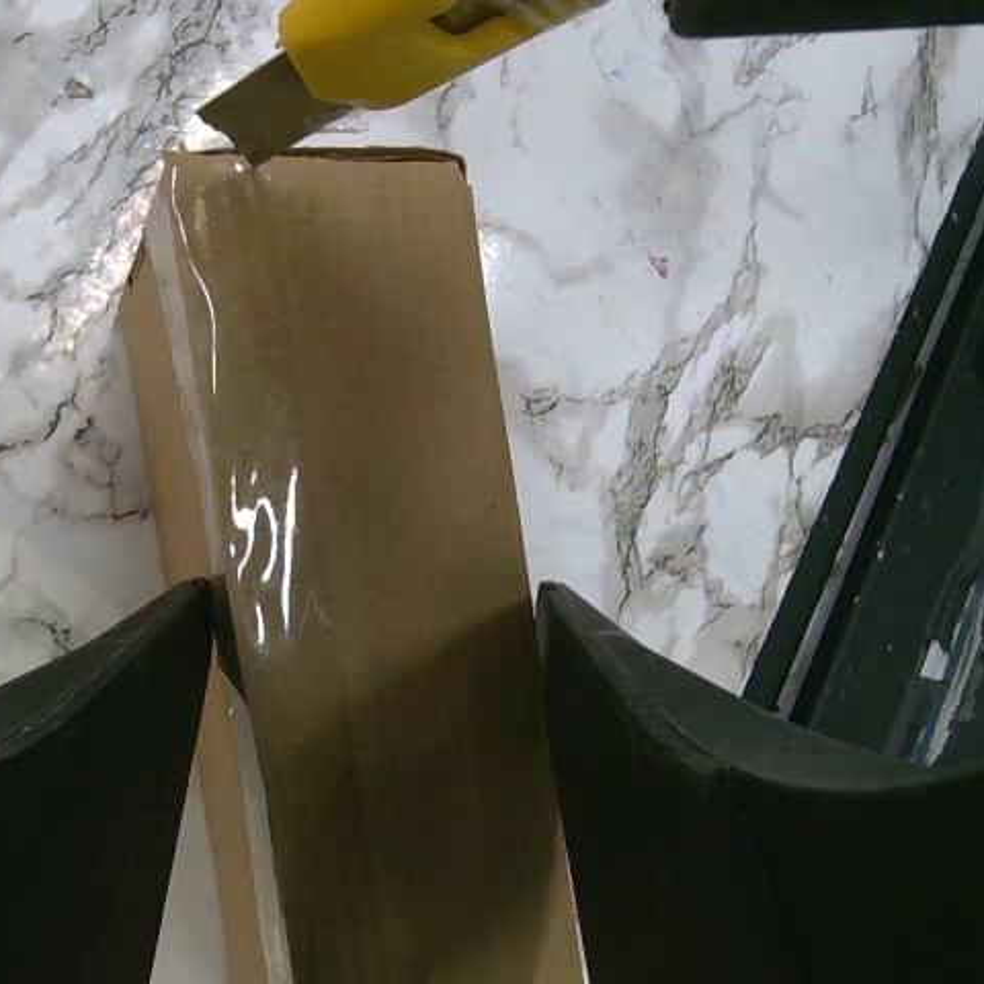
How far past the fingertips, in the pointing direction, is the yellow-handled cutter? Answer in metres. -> 0.012 metres
